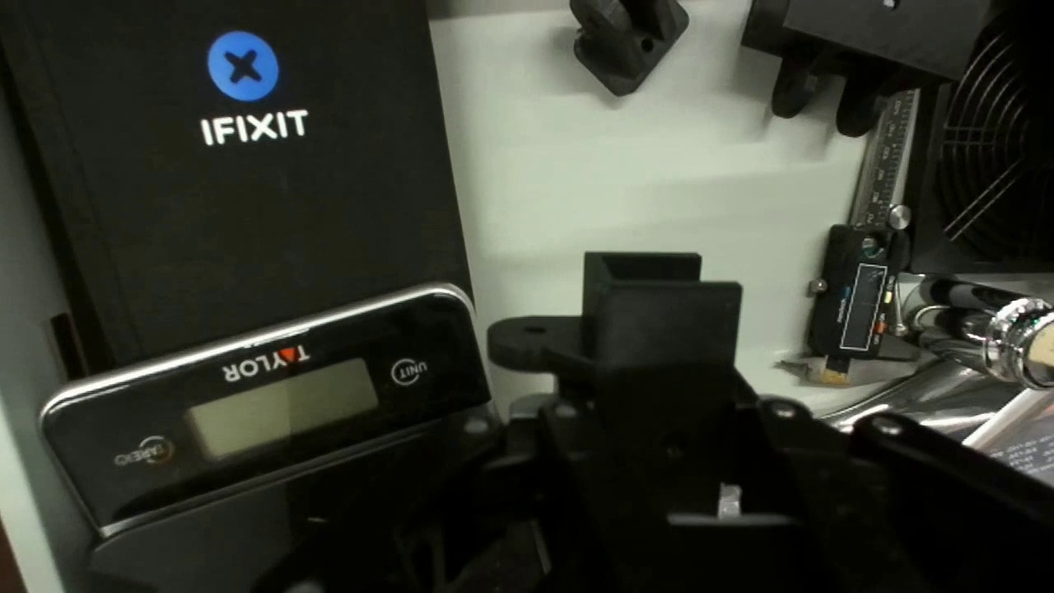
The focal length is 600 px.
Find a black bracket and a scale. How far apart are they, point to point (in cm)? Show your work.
Black bracket: pixel (631, 30), depth ≈ 21.6 cm
Scale: pixel (192, 429), depth ≈ 20.9 cm
Offset across the image ≈ 20.8 cm
Depth offset = 21.6 − 20.9 = 0.7 cm
Straight-line distance = √(offset across the image² + depth offset²) = √(20.8² + 0.7²) = 20.8 cm
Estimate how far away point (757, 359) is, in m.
0.29
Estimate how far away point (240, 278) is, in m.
0.21
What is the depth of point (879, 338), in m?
0.28
